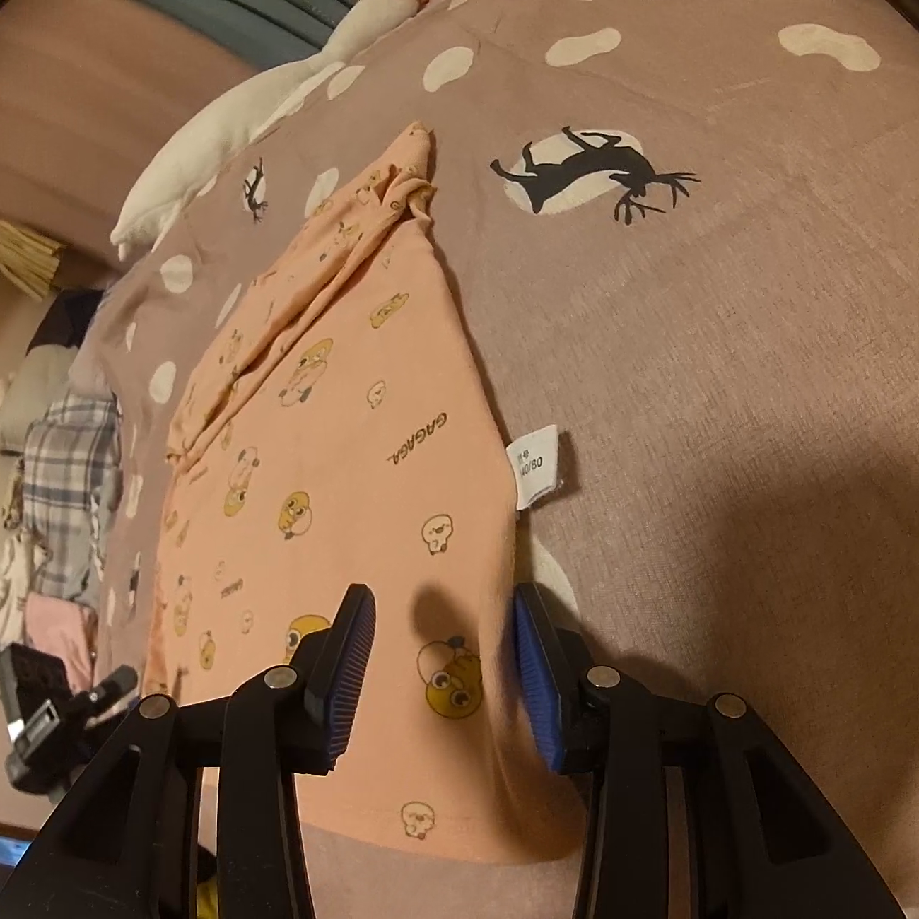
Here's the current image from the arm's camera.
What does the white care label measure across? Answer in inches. Probably around 0.5in.
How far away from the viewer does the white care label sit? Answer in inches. The camera is 4.5in from the white care label.
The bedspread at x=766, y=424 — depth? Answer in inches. Its depth is about 3.1in.
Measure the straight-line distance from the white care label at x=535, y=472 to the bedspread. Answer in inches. Around 2.4in.
